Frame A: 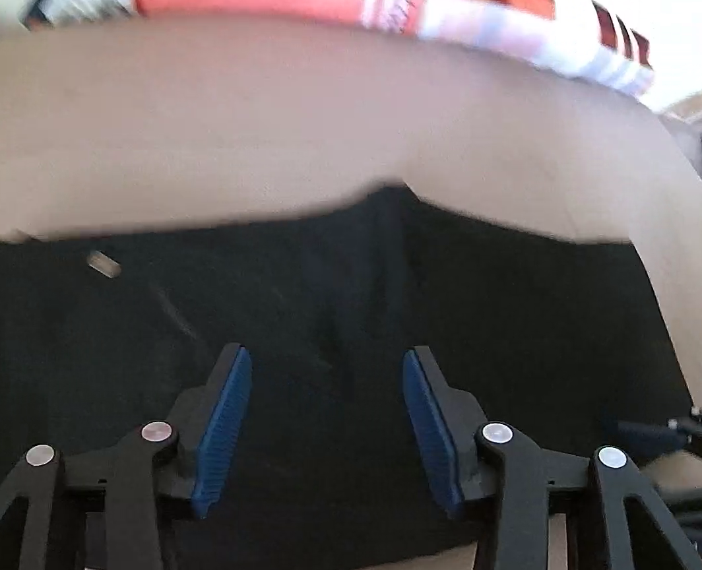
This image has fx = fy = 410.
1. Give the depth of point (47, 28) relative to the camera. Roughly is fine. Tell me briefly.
The depth is 341 millimetres.
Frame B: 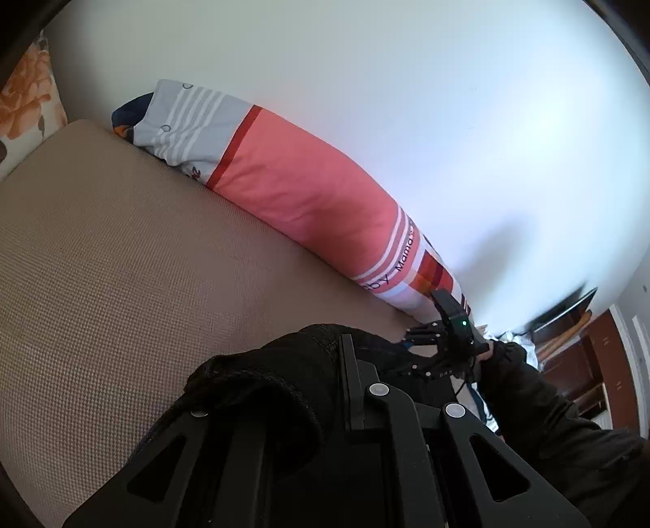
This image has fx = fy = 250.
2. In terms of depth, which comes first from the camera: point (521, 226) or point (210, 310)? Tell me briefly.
I'd say point (210, 310).
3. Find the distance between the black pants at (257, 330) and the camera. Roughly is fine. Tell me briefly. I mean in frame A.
That's 222 millimetres.
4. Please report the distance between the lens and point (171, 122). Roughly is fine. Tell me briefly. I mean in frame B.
231 millimetres or so.
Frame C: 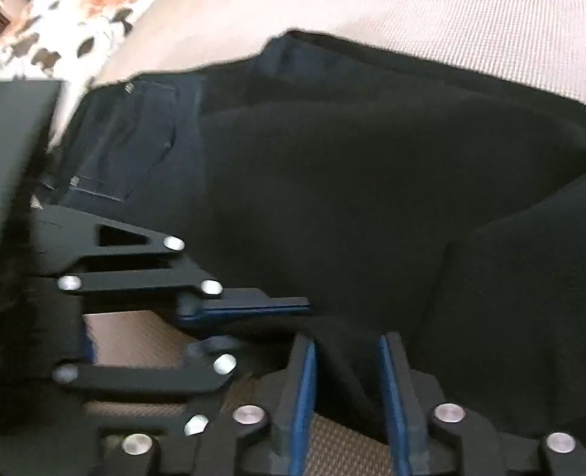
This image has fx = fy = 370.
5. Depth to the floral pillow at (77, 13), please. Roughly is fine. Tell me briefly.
Approximately 572 millimetres.
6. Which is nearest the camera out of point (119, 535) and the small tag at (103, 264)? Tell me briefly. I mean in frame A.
It's point (119, 535).
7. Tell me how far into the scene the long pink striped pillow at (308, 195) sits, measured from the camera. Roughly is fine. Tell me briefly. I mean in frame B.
Looks like 332 millimetres.
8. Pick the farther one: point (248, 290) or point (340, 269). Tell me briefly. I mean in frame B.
That's point (340, 269).
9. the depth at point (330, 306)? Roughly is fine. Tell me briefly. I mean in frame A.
About 240 millimetres.
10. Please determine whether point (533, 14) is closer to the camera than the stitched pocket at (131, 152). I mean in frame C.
yes
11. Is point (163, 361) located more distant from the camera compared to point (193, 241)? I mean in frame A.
no
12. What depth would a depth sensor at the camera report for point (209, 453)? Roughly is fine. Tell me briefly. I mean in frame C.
65 millimetres.
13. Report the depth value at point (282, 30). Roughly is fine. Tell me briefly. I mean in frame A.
Roughly 409 millimetres.
